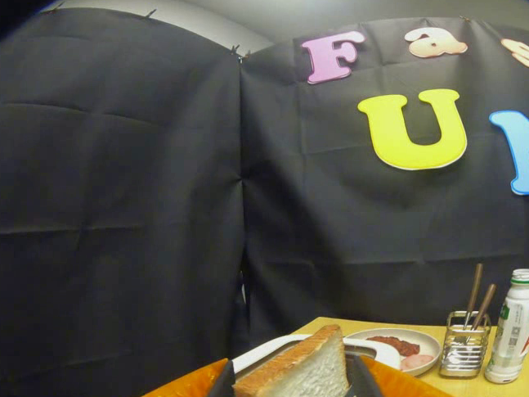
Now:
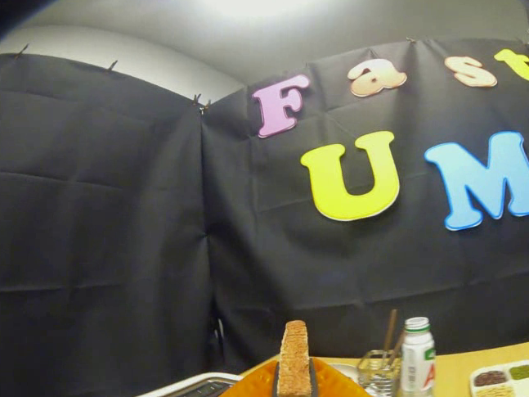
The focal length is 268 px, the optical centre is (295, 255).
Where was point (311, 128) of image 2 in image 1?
[367, 79]
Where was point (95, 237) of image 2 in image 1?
[116, 173]
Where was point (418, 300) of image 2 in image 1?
[480, 263]
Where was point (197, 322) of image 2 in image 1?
[225, 278]
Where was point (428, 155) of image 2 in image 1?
[492, 118]
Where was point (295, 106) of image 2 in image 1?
[349, 57]
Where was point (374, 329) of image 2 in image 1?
[435, 292]
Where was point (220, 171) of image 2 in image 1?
[263, 114]
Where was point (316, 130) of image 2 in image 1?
[373, 81]
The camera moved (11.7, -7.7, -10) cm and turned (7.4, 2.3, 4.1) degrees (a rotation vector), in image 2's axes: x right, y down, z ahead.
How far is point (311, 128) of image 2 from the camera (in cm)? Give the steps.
Match in image 1: (367, 79)
Lens distortion: too large to triangulate
Estimated depth: about 87.8 cm
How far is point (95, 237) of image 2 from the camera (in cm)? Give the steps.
Match in image 1: (116, 173)
Lens distortion: too large to triangulate
Estimated depth: about 67.1 cm
